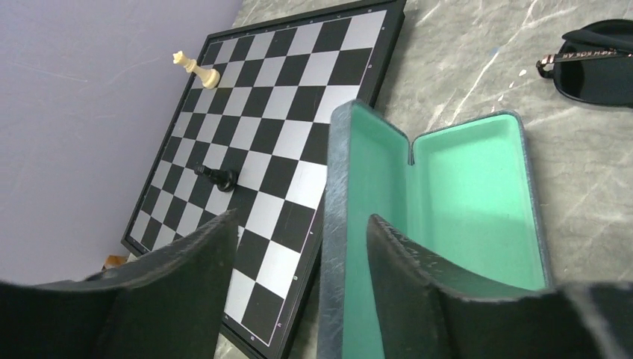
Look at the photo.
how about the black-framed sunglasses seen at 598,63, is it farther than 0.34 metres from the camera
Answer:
nope
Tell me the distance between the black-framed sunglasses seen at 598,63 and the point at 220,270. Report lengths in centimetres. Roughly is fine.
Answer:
22 centimetres or so.
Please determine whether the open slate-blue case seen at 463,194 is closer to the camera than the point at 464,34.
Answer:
yep
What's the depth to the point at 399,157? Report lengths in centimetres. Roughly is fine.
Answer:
Close to 21 centimetres.
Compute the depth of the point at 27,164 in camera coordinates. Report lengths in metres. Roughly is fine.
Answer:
About 0.37 metres from the camera.
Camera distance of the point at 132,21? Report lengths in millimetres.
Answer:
414 millimetres.
